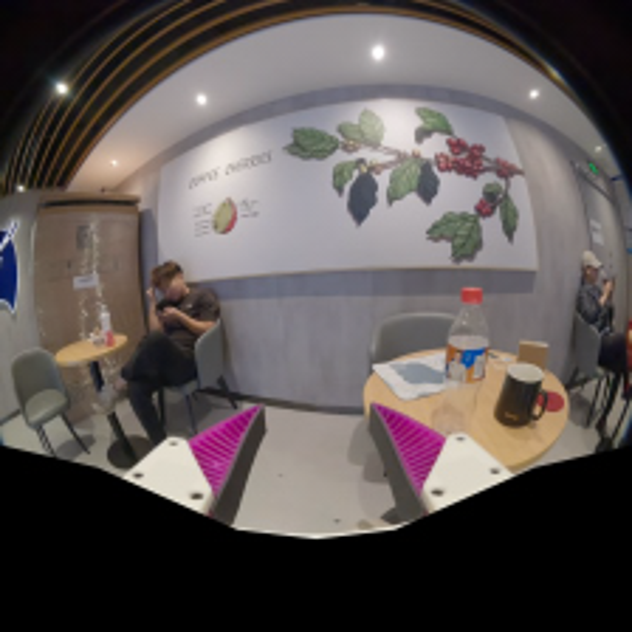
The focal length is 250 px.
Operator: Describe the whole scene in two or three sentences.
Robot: This is a café-like room with round wooden tables, grey chairs and a large wall picture of a branch with red berries and green leaves. A person in dark clothes sits on the left and another in a light cap sits on the far right. A bottle with a red cap and a dark mug stand on the table at the right, and two magenta-lined gripper fingers reach in from below.
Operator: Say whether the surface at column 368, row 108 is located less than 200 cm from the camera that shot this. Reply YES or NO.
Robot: YES
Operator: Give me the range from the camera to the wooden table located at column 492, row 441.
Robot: Around 29 cm
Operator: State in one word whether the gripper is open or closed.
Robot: Open
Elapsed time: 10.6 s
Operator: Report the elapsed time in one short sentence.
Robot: The elapsed time is 10.6 s.
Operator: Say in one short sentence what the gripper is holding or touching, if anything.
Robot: The gripper isn't holding or touching anything.
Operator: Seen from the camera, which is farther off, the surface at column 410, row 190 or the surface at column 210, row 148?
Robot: The surface at column 210, row 148
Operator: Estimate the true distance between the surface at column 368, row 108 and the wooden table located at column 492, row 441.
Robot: Around 185 cm
